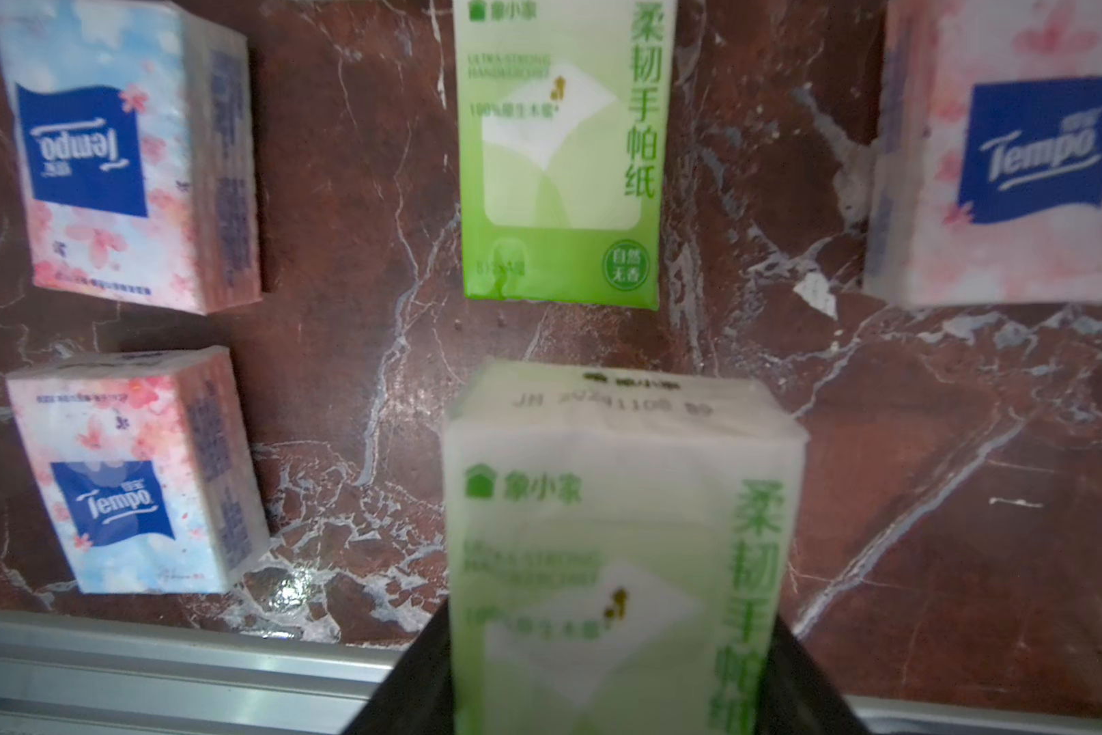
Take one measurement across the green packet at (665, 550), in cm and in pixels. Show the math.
Physical span ≈ 4.9 cm
Opposite edges: (448, 550), (788, 550)
Apparent span = 788 - 448 = 340 px
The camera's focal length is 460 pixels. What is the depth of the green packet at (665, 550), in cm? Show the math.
Distance = focal length × physical span / apparent span = 460 × 4.9 / 340 = 6.6 cm
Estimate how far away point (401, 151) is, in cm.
14.4
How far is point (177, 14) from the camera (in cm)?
11.5
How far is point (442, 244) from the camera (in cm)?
15.0
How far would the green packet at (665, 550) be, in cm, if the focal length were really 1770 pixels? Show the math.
Distance = focal length × physical span / apparent span = 1770 × 4.9 / 340 = 25.5 cm
